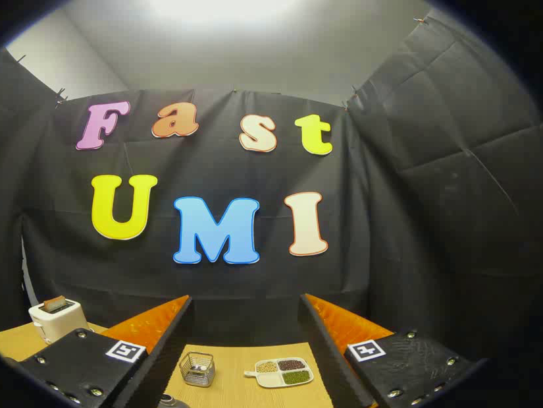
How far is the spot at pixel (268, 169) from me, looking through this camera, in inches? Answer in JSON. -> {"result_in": 36.6}
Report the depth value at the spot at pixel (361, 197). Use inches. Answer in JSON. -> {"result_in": 37.2}
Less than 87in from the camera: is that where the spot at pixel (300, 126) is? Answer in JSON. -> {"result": true}
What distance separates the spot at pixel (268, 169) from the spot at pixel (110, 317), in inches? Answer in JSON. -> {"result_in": 40.5}
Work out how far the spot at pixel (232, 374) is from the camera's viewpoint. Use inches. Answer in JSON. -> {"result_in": 16.4}
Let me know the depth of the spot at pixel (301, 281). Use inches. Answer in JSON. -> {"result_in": 31.9}
